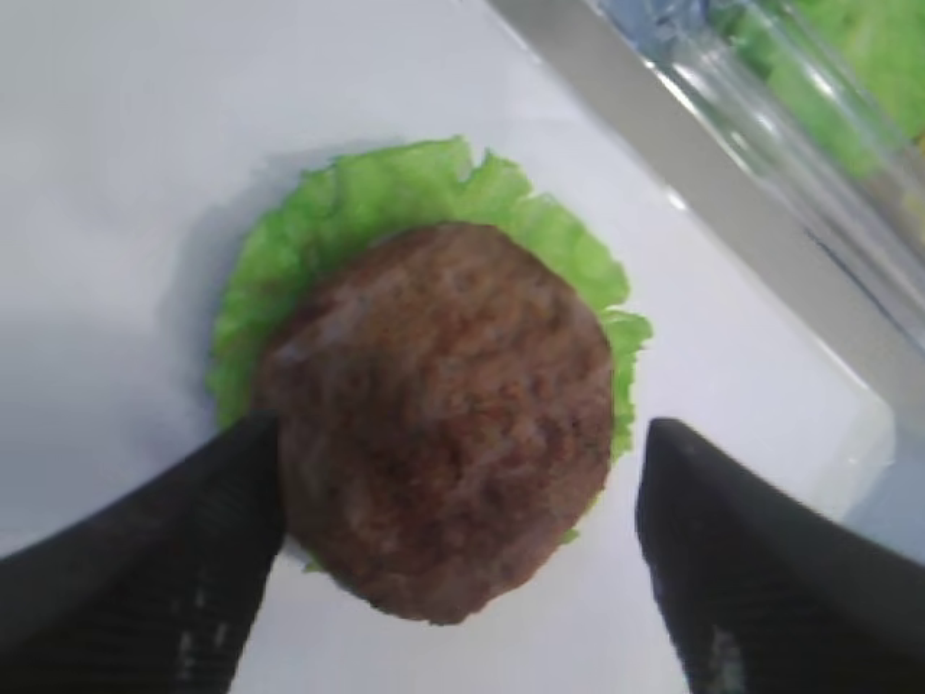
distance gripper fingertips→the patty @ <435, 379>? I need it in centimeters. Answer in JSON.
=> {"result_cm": 3.9}
